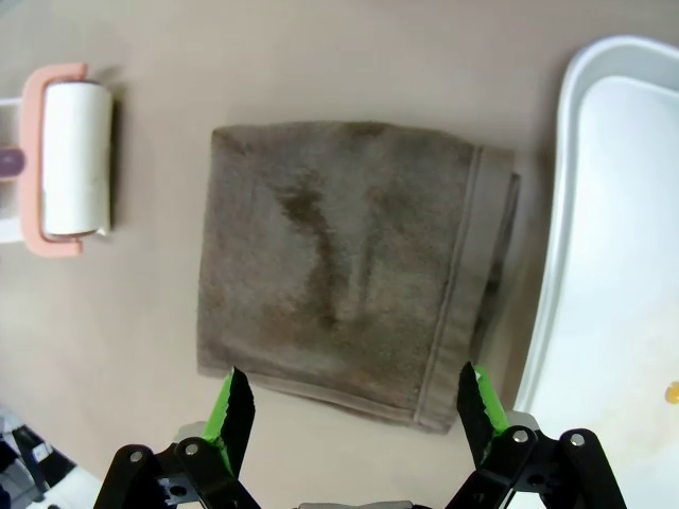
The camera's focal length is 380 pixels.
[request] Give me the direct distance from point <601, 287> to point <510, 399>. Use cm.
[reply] 8.2 centimetres
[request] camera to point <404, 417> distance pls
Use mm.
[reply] 209 millimetres
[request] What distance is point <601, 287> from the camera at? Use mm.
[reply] 174 millimetres
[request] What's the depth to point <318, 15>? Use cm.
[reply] 19.1 centimetres
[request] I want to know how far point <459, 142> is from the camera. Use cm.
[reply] 17.3 centimetres
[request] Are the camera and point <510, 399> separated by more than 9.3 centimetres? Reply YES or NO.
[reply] YES
